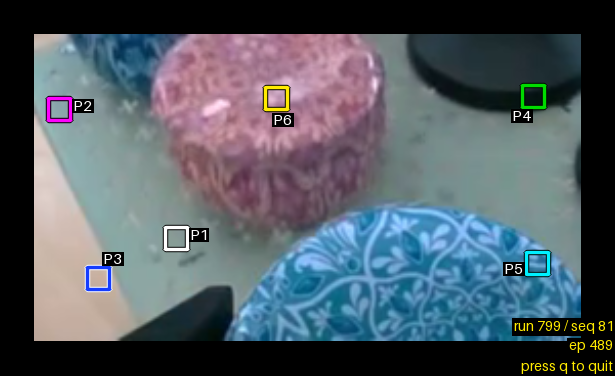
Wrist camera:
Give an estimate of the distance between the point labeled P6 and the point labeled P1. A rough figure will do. 5 cm
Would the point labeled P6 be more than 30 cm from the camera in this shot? no
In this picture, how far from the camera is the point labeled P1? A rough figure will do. 18 cm
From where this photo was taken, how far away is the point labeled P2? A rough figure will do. 23 cm
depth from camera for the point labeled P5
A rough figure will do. 9 cm
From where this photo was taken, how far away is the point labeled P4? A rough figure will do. 20 cm
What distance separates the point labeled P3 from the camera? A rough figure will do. 34 cm
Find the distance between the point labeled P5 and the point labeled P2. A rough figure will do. 19 cm
